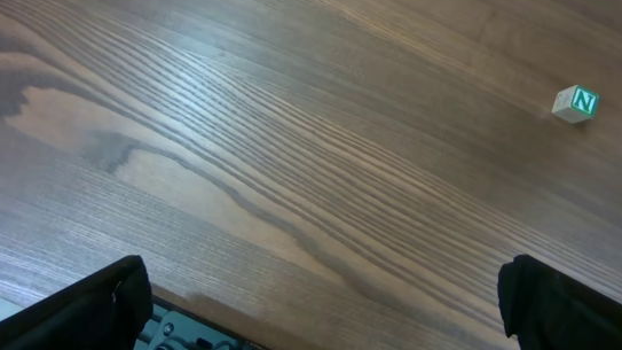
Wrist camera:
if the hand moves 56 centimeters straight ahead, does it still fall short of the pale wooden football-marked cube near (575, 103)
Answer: Nope
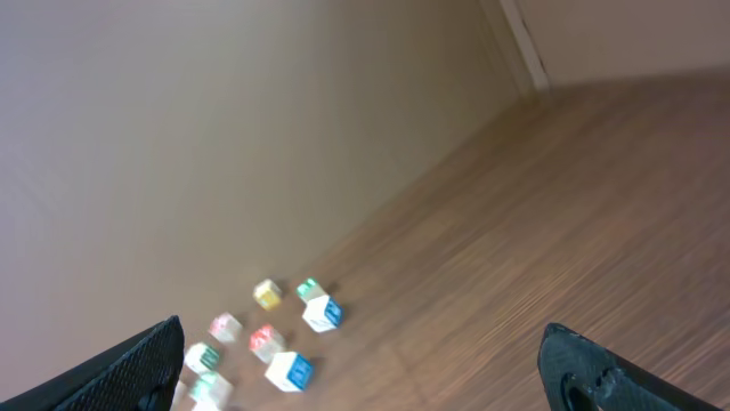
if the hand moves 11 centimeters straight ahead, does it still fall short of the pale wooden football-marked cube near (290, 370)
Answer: Yep
